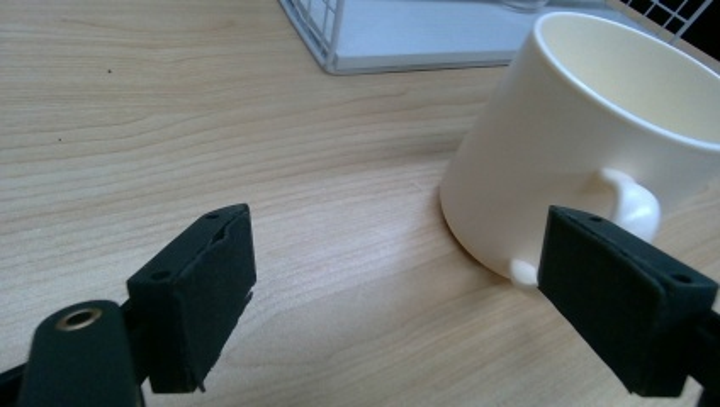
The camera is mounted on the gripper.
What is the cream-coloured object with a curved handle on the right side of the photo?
It is a mug.
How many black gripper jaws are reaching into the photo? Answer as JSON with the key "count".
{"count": 2}
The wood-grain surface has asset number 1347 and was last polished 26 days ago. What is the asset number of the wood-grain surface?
Its asset number is 1347.
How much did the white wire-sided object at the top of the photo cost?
I can't tell its price from the photo.
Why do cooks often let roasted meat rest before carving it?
Resting helps the meat hold on to its juices when it is cut.
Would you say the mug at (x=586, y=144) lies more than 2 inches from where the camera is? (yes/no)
Yes.
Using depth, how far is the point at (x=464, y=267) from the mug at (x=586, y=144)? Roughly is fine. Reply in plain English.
Straight line: 3 inches.
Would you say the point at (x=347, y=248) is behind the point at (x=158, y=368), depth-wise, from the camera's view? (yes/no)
Yes.
